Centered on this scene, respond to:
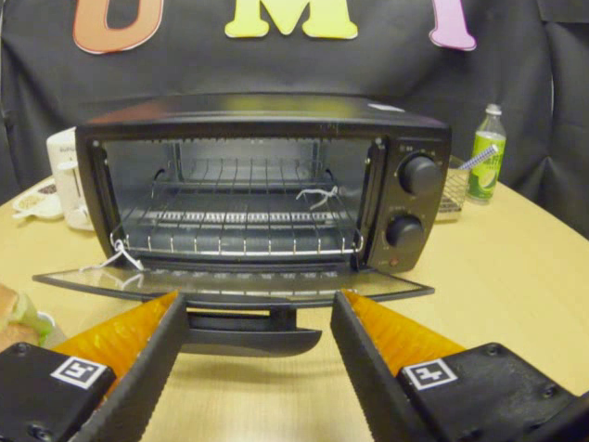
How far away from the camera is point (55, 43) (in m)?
0.461

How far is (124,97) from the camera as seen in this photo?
0.589 metres

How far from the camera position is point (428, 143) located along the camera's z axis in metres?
0.217

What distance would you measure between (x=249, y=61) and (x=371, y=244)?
1.948 feet

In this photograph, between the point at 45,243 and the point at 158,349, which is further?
the point at 45,243

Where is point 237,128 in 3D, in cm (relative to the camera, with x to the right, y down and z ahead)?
(-4.0, -7.6, 20.3)

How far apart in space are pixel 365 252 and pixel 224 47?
63.4cm

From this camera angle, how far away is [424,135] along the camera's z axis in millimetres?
213

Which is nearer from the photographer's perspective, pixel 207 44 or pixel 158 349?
pixel 158 349

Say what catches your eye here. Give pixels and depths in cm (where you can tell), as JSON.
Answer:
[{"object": "toaster oven", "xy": [261, 181], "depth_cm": 43.1}, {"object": "table", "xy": [525, 279]}, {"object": "wire rack", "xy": [237, 225]}, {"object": "bottle", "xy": [486, 155], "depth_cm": 37.9}, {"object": "cup", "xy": [67, 178], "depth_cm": 29.7}, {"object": "door handle", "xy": [250, 333]}]

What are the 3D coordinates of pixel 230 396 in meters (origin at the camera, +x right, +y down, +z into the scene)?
(-0.039, 0.143, 0.170)

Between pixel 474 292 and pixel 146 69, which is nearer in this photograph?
pixel 474 292

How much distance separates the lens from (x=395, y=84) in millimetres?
645

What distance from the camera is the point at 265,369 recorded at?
199 mm

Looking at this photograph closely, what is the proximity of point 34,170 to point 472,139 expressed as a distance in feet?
4.261

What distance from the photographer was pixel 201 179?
436 millimetres

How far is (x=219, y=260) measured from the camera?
0.950ft

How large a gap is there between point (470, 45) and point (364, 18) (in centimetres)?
33.4
